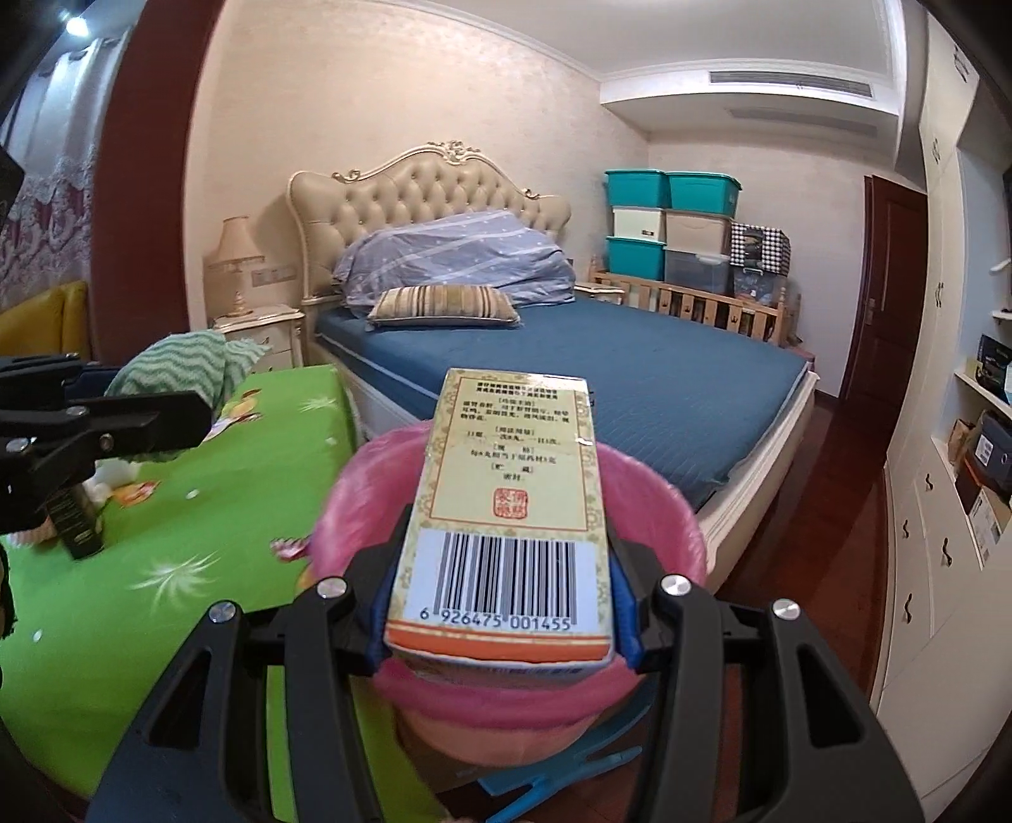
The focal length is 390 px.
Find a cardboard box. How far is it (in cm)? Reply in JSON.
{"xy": [504, 581], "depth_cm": 8.3}
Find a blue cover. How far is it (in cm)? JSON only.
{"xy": [687, 398], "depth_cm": 86.2}
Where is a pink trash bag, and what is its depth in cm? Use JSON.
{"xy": [525, 724], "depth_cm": 13.7}
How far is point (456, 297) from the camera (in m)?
1.373
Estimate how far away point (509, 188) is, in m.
2.377
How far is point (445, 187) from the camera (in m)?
2.069
